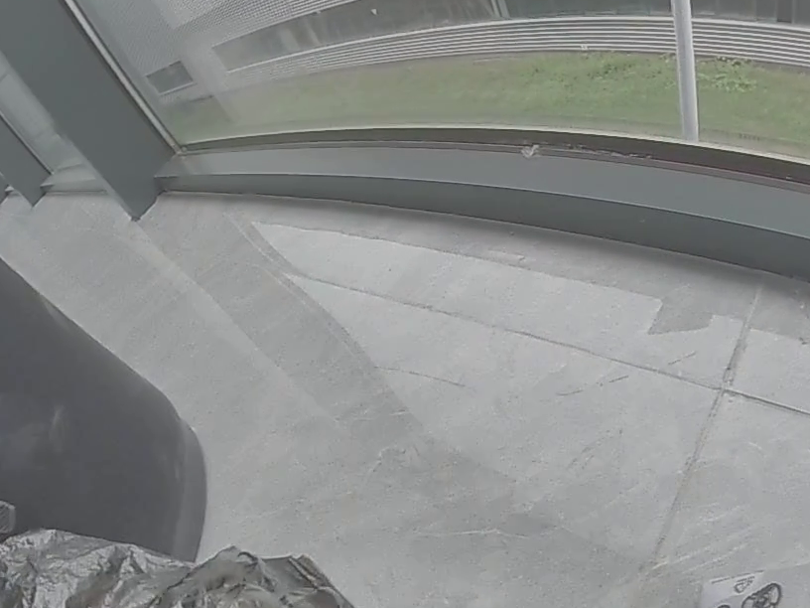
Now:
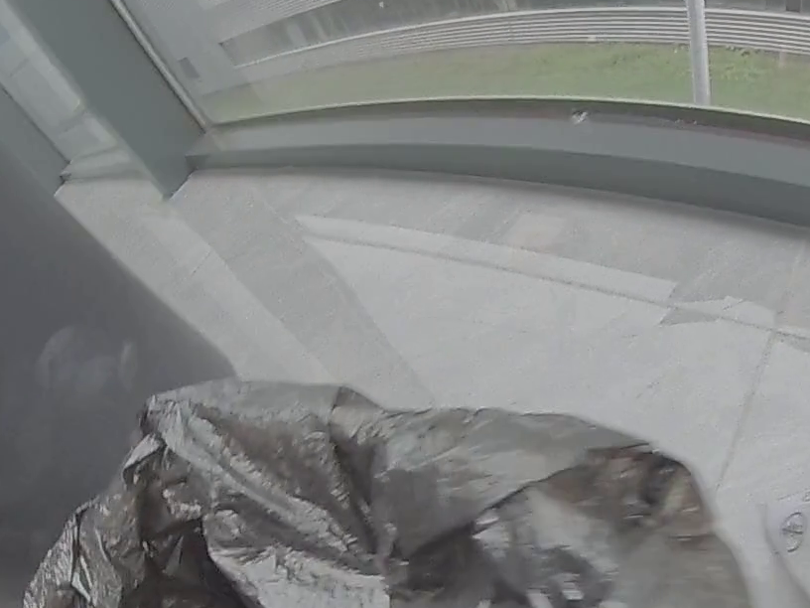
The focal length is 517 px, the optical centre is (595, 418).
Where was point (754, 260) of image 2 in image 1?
[706, 309]
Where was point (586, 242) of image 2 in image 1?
[532, 287]
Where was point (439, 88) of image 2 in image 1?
[394, 117]
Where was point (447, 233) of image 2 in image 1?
[395, 273]
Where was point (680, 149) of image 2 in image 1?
[632, 186]
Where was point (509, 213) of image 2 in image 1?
[458, 252]
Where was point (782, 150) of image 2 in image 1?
[741, 188]
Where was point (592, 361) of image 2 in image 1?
[528, 420]
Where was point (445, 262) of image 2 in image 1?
[390, 305]
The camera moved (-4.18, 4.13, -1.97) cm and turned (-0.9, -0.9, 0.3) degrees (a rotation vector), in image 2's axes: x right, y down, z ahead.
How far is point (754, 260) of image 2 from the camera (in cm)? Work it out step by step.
Same point in image 1: (706, 309)
Lens distortion: too large to triangulate
Depth by eye ≈ 42.5 cm
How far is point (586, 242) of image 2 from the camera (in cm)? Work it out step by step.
Same point in image 1: (532, 287)
Lens distortion: small
With the camera's turn undone = (532, 287) rotated by (0.9, 0.9, -0.3) degrees = (539, 279)
Parallax in x = 539 − 586 = -47 px
Pixels from centre = 539 − 595 = -56 px
Depth = (focal length × move right − pixels from centre × move ahead) / parallax = (517 × (-4.18) − (-56) × (-1.97)) / (-47) = (-2161.06 − 110.32) / (-47) = -2271.38 / (-47) = 48.3 cm
